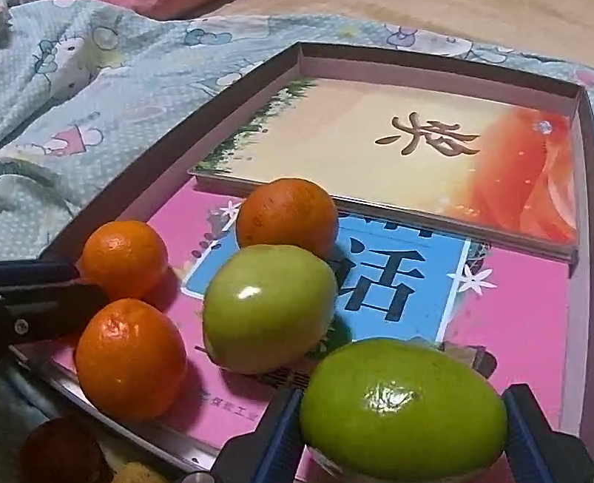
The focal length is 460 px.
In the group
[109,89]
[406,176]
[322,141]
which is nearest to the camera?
[406,176]

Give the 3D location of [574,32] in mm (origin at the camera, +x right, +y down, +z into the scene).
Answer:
(348, -293, 476)

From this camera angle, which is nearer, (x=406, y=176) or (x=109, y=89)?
(x=406, y=176)

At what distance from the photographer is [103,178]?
0.25 m

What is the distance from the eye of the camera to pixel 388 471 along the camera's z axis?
0.295 ft

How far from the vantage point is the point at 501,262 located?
7.19 inches

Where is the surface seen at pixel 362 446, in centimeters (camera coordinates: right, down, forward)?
(1.3, 4.5, 9.3)

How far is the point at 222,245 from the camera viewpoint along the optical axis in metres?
0.22

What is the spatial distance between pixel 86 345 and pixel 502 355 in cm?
14.6

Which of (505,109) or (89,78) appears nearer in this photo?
(505,109)

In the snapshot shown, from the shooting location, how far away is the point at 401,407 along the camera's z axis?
0.09 metres

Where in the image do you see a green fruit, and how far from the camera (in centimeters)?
(404, 407), 9.2 centimeters

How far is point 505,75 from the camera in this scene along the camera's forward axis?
0.28m

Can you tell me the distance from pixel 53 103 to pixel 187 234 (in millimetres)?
297

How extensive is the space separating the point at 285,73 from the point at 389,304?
226mm

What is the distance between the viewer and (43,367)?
5.60 inches

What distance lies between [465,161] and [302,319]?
0.14 metres

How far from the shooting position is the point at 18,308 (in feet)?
0.42
